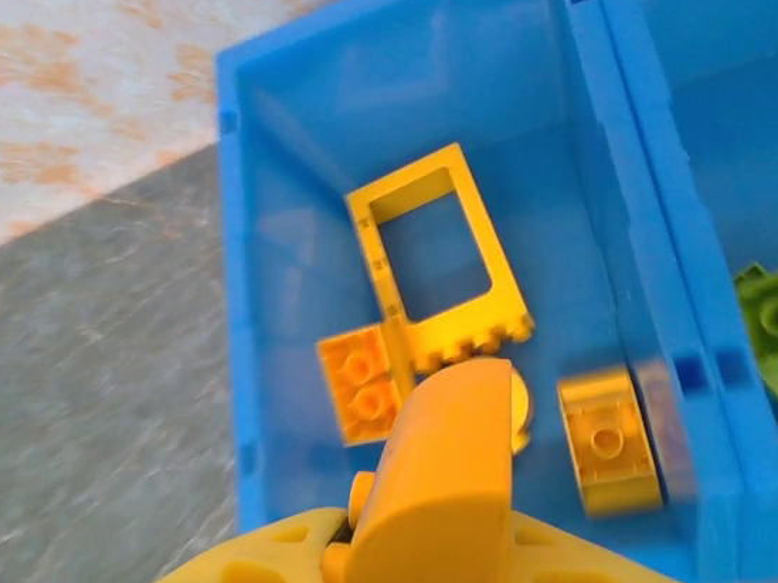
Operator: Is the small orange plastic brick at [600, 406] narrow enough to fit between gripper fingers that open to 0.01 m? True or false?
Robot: false
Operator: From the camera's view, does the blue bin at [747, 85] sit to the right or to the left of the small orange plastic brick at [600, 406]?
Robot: right
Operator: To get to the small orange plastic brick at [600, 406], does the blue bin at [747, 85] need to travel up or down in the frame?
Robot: down
